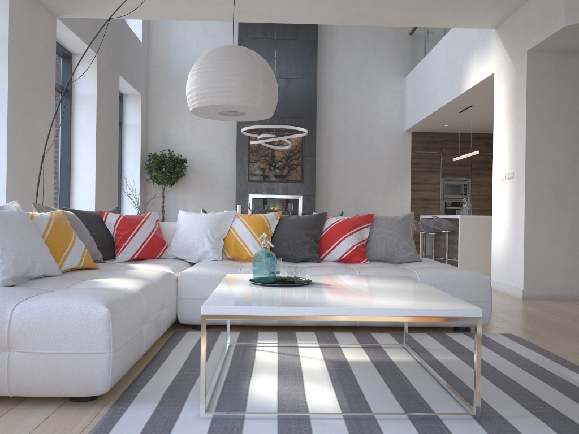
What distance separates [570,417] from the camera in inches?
78.4

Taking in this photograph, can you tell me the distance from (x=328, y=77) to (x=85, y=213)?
270 inches

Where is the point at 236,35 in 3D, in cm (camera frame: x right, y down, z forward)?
(-104, -352, 975)

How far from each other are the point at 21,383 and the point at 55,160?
535cm

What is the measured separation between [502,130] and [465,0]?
146 cm

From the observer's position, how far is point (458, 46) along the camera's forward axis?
22.8 feet

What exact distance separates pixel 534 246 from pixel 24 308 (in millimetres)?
4645

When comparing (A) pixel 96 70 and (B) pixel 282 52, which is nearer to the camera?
(A) pixel 96 70

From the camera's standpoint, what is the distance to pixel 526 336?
11.2 ft

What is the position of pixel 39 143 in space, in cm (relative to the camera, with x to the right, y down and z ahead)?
(-263, -78, 529)

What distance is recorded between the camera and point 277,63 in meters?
9.45

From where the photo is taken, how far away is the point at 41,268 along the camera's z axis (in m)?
2.72

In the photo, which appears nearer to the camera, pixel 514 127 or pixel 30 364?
pixel 30 364

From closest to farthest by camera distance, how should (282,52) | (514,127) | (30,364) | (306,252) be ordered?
(30,364) → (306,252) → (514,127) → (282,52)

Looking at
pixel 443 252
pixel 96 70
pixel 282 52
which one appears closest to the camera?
pixel 96 70

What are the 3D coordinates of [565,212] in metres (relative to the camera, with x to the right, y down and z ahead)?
(2.79, -0.04, 5.06)

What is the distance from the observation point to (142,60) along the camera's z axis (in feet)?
30.4

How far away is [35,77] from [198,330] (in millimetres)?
3443

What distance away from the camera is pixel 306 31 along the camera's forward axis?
946 cm

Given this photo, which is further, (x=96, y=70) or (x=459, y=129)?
(x=459, y=129)

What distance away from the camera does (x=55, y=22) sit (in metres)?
5.61

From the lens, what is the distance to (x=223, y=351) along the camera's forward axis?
2.81 m

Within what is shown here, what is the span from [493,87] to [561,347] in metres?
4.24
